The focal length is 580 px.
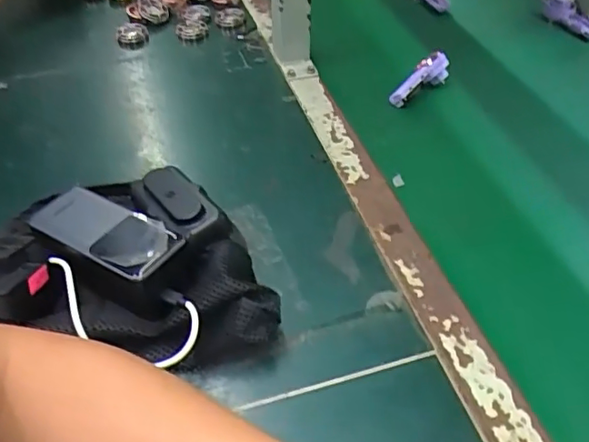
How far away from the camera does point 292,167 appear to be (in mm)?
551

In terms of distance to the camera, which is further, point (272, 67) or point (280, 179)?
point (272, 67)

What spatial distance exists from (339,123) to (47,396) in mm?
393

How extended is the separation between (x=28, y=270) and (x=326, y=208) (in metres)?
0.247

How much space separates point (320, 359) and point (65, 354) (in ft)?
0.577

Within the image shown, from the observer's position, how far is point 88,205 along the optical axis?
448 millimetres

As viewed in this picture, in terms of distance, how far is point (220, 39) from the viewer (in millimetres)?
701

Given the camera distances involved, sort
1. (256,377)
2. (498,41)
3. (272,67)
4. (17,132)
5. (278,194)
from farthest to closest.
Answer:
(498,41) → (272,67) → (17,132) → (278,194) → (256,377)

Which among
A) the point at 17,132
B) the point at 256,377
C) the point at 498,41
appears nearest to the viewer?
the point at 256,377

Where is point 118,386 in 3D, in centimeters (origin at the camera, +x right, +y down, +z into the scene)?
(-9.8, 9.3, 32.2)

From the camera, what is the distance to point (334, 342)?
0.433 meters

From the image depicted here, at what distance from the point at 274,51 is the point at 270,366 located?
424 mm

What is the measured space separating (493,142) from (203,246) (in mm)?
346

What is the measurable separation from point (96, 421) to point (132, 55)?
0.499 meters

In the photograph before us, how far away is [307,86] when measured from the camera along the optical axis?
0.653 metres

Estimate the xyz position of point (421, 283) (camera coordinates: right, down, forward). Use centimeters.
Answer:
(10.3, 5.0, 46.7)

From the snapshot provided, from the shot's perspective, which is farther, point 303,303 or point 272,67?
point 272,67

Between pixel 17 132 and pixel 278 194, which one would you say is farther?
pixel 17 132

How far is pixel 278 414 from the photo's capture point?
0.393 metres

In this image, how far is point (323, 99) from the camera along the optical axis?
0.636 metres

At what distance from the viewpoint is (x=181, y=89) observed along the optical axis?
2.171 ft

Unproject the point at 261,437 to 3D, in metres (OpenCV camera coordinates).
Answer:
(-0.019, 0.124, 0.330)

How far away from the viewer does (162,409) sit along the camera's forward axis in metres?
0.318
